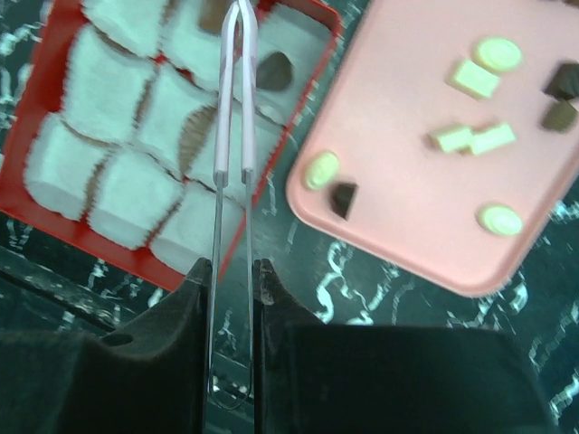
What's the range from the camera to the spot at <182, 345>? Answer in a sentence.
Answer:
The spot at <182, 345> sits about 7 cm away.
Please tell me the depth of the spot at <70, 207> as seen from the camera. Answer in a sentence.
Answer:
I'd estimate 35 cm.
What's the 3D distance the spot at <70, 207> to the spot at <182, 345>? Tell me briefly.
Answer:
roughly 34 cm
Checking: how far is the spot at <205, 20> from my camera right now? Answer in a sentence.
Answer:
The camera is 31 cm from the spot at <205, 20>.
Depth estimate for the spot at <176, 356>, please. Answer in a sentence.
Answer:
The camera is 6 cm from the spot at <176, 356>.
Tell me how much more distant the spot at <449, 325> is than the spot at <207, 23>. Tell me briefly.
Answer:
Looks like 8 cm.
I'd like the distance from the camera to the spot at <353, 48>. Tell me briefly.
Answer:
34 cm or so.
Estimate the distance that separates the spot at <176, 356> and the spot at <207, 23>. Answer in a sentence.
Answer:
I get 32 cm.
